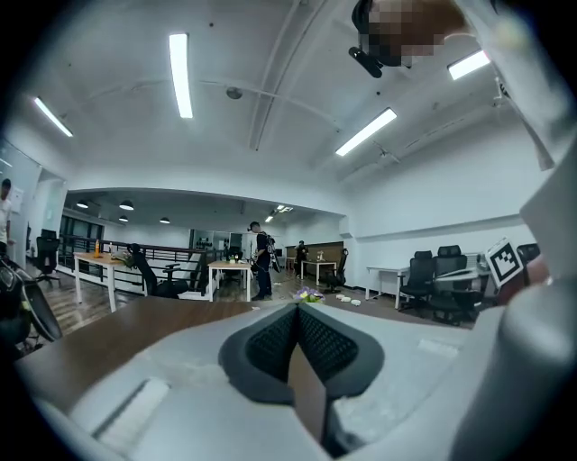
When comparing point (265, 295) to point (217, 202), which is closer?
point (265, 295)

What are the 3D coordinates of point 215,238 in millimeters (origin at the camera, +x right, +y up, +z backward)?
(-2795, -184, -4601)

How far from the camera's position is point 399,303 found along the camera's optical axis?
6.298ft

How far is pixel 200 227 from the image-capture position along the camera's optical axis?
4181 millimetres

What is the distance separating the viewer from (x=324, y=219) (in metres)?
4.549

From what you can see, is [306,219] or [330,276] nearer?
[330,276]

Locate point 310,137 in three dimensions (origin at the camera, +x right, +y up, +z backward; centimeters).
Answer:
(40.1, 198.0, -243.6)

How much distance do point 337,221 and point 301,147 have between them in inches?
90.97

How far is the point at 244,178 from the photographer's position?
2.619m

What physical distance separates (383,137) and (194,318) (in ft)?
10.802

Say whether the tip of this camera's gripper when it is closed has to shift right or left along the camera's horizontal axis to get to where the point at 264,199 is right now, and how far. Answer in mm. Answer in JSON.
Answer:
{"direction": "left", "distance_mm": 557}

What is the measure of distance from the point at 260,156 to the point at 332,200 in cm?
207.0

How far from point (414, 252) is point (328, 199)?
2.257 metres

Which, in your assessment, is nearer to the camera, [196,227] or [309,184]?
[309,184]

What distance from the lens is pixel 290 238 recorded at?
17.690 feet

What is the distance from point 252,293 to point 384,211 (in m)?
3.385

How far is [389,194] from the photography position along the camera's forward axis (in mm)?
2467

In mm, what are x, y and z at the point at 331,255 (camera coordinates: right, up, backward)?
(1255, -693, -4105)

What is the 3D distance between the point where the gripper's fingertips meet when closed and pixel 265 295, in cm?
295.9

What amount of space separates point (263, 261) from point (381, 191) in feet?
9.784

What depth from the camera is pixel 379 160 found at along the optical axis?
7.674 ft

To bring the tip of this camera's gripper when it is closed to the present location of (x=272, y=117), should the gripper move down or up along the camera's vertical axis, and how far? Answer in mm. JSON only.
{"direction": "up", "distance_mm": 2118}

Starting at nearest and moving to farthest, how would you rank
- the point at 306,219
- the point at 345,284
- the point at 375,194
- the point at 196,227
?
1. the point at 375,194
2. the point at 345,284
3. the point at 196,227
4. the point at 306,219

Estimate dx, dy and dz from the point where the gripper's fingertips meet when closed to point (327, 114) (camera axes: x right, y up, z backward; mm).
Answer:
(556, 1885, -1549)

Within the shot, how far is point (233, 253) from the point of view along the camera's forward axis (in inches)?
122.02

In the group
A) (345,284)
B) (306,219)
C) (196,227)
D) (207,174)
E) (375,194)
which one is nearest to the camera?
(207,174)

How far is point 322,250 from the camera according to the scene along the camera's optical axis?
450.4cm
